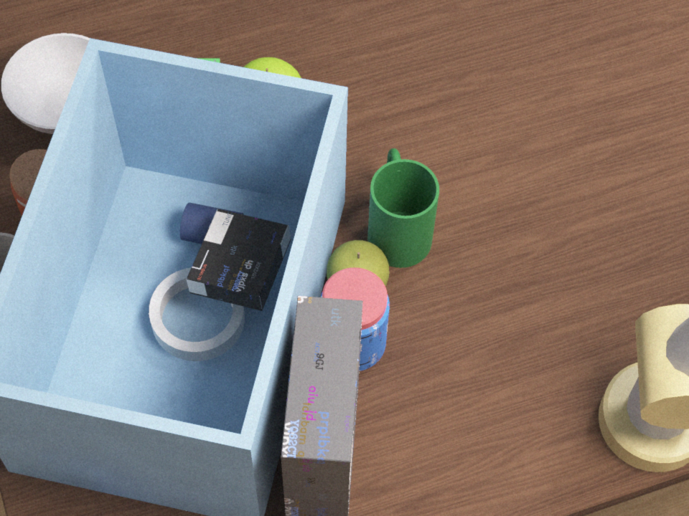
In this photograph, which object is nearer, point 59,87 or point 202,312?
point 202,312

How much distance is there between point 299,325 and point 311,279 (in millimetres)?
143

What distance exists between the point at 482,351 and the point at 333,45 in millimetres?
424

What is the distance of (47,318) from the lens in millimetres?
1382

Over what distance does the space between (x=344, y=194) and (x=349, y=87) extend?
0.154 m

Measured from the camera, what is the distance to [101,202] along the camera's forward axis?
58.84 inches

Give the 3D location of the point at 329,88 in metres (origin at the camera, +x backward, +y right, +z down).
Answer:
(-1.353, -0.015, -0.164)

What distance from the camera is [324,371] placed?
3.991 feet

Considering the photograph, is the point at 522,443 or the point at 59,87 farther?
the point at 59,87

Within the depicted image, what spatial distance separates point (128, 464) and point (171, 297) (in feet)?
0.803

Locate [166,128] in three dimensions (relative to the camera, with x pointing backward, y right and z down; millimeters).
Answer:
(-1473, -188, -136)

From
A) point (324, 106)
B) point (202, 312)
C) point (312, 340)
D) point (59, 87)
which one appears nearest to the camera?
point (312, 340)

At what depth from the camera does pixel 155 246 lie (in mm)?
1516

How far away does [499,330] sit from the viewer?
147.8cm

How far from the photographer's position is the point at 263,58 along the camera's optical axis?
1.558m

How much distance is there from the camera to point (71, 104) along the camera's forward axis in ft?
4.399

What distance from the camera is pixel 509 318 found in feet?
4.869
